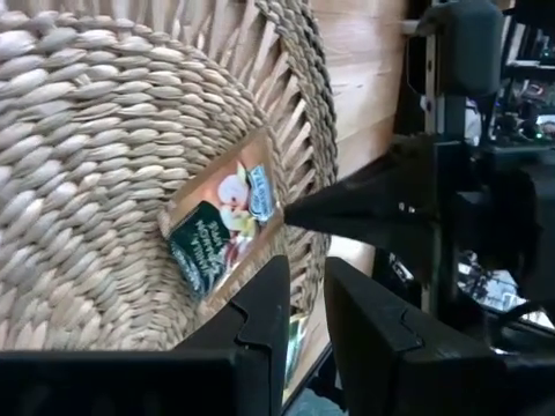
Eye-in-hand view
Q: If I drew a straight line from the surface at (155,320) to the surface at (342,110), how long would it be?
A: ~0.197 m
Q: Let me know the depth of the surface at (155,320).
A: ~0.154 m
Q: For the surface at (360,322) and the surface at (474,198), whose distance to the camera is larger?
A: The surface at (474,198)
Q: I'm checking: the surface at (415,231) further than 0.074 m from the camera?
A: Yes
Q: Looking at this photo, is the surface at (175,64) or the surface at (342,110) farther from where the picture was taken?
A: The surface at (342,110)
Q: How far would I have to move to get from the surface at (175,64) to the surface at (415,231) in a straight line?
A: ~0.132 m
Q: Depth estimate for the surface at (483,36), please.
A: ~0.157 m
